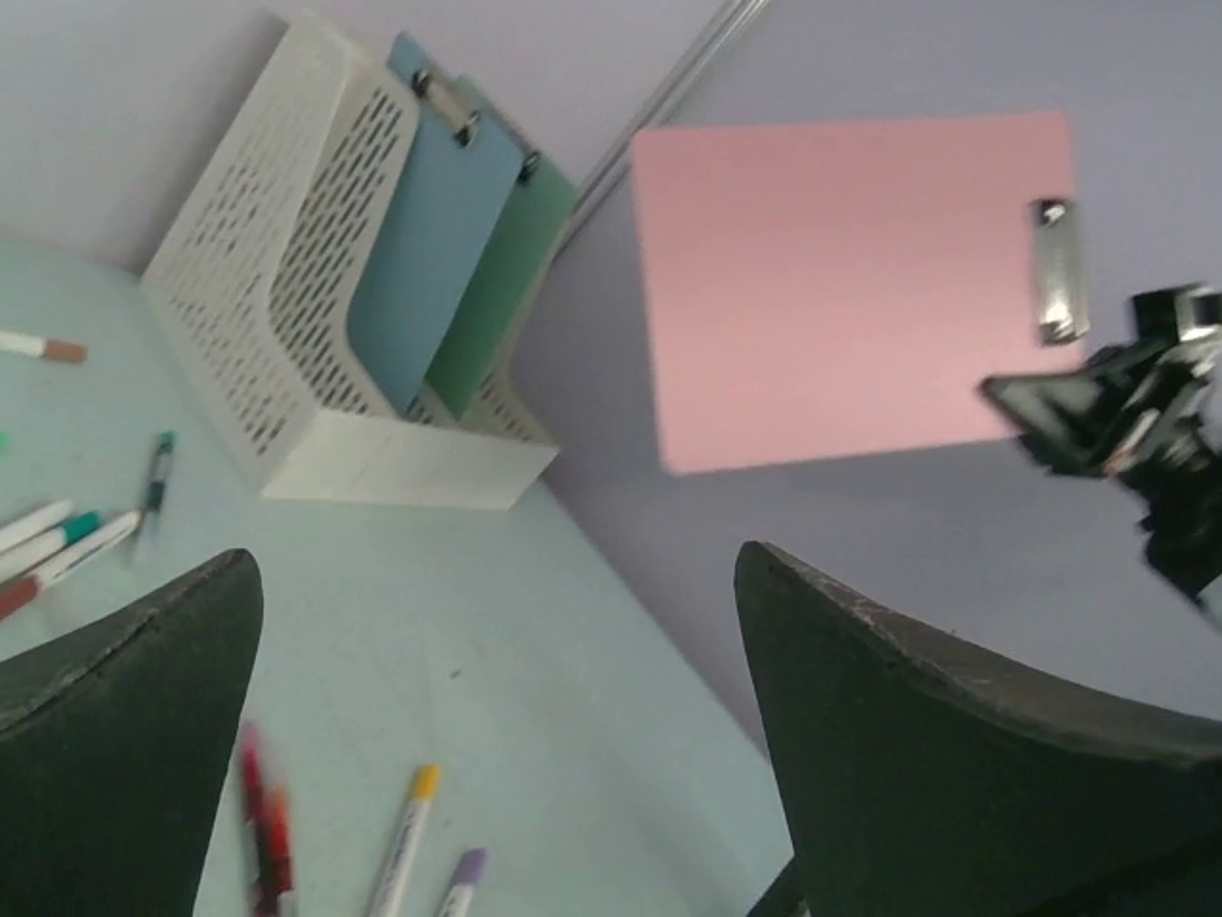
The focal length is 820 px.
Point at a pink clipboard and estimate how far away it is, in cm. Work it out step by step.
Position in the image: (835, 234)
Edge pixels: (851, 125), (866, 451)
Apparent size = sqrt((866 - 851)^2 + (451 - 125)^2) = 326 px
Real size ≈ 21.1 cm
Depth = focal length * real size / apparent size = 820 * 21.1 / 326 = 53.1 cm
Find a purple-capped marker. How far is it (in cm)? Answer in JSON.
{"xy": [468, 870], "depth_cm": 46.3}
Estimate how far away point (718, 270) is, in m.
0.513
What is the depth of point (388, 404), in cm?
68.7
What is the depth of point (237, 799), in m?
0.412
